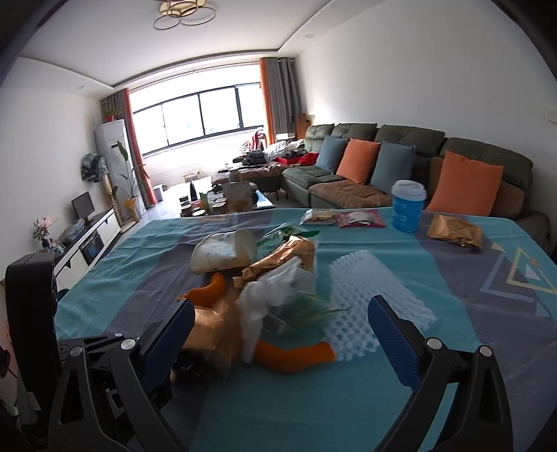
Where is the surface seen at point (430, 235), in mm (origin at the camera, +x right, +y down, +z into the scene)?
(248, -8, 288)

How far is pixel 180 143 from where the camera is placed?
12.674ft

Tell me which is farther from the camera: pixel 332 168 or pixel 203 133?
pixel 203 133

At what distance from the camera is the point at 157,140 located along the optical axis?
11.868 feet

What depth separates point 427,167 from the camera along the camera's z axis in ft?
3.810

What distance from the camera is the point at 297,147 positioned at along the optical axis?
9.598 feet

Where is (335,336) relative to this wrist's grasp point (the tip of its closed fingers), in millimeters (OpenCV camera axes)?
(48, 49, 43)

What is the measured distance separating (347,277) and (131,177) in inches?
147.94

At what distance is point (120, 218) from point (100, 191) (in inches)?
22.84

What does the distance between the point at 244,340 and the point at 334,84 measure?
3180mm

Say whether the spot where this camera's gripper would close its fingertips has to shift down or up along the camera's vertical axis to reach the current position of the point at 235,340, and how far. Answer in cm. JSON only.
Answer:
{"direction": "down", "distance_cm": 4.5}

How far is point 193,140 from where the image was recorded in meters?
3.943

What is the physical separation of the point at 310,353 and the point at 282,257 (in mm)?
94

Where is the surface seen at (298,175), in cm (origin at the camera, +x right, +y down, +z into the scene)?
(18.3, -65.8, 207.0)

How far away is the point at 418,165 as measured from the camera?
3.931 feet

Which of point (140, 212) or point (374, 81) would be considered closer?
point (374, 81)

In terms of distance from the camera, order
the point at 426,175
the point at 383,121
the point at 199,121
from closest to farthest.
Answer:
the point at 426,175
the point at 383,121
the point at 199,121

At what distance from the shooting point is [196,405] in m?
0.124

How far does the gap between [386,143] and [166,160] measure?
4340 millimetres

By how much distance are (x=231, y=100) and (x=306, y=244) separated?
4.677 metres

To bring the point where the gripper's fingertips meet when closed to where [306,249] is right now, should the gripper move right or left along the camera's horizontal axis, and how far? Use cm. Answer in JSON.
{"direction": "right", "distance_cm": 2.7}

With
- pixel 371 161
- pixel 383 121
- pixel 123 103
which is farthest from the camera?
pixel 123 103

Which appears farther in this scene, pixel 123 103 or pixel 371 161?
pixel 123 103

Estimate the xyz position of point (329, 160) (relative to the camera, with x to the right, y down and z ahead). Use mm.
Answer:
(520, -843, 2104)

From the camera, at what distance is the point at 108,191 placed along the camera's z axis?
240.2 cm

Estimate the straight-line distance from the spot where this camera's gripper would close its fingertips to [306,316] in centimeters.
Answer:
5.1

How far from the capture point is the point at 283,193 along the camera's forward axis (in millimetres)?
2616
